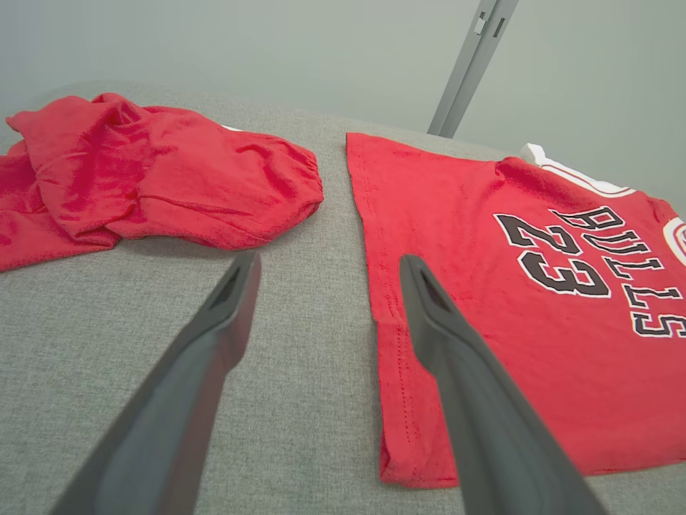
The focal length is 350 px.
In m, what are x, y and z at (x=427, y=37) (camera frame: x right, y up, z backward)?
(0.160, 0.417, -0.653)

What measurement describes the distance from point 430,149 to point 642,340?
0.266 meters

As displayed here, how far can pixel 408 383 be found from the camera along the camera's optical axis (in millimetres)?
192

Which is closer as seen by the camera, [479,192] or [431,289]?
[431,289]

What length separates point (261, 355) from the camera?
0.618 feet

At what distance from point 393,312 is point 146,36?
64.0cm

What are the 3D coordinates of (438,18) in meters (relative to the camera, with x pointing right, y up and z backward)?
(0.176, 0.441, -0.632)

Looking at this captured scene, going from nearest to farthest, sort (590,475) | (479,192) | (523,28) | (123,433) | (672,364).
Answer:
1. (123,433)
2. (590,475)
3. (672,364)
4. (479,192)
5. (523,28)

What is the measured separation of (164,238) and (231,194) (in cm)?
5.3

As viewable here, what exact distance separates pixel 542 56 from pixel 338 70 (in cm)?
40.4

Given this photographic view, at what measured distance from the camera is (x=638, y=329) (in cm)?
27.0

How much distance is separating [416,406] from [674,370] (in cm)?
20.7

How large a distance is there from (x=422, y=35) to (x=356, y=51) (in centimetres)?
12.8

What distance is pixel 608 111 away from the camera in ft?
2.518

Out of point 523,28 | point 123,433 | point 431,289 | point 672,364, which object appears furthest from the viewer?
point 523,28

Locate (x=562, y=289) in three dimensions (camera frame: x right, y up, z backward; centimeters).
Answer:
(16.9, -2.4, -27.8)

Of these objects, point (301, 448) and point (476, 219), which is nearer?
point (301, 448)

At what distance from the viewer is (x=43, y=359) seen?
15.6 cm

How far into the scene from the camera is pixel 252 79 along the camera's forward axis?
0.634 meters

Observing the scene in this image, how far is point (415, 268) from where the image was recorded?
0.331 ft

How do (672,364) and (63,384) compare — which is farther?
(672,364)

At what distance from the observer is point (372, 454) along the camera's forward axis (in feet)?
0.576

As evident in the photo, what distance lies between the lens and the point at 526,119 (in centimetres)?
78.5
